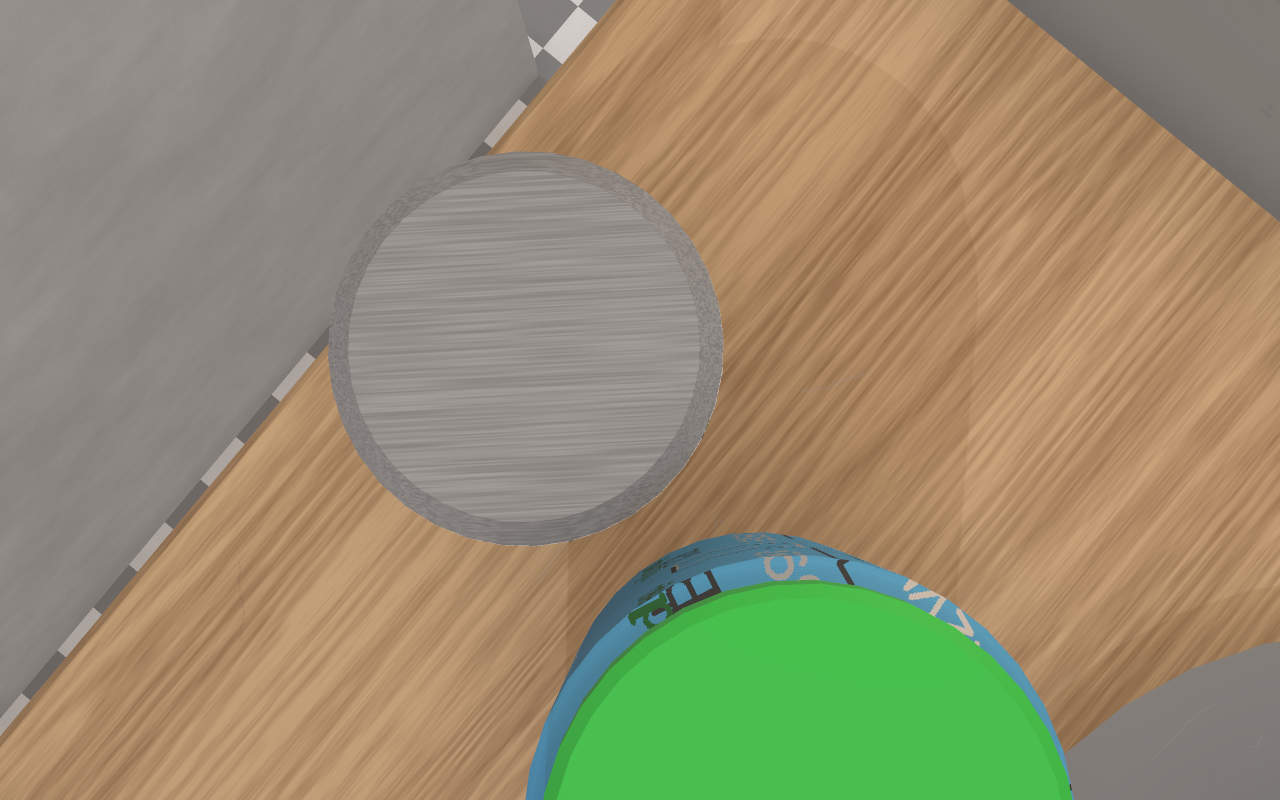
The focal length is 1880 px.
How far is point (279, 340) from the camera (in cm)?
112.0
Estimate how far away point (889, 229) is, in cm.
43.1
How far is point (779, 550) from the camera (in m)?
0.320
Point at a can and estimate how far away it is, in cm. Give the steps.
Position in the image: (525, 348)
Endpoints: (394, 494), (657, 202)
Span in the image = sqrt((657 - 394)^2 + (494 - 202)^2) = 393 px
True span: about 6.5 cm
Distance = focal length * true span / span in the image = 1880 * 6.5 / 393 = 31.1 cm
